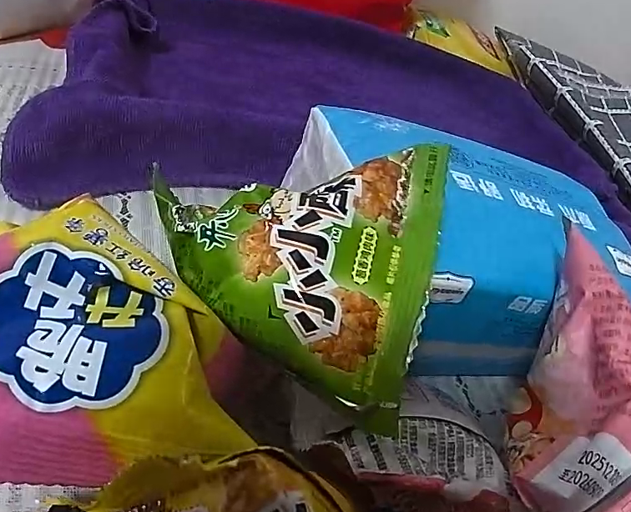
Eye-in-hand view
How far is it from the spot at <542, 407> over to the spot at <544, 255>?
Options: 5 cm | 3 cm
5 cm

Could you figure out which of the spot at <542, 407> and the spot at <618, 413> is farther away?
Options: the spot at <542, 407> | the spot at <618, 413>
the spot at <542, 407>

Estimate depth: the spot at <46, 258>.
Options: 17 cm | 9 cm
9 cm

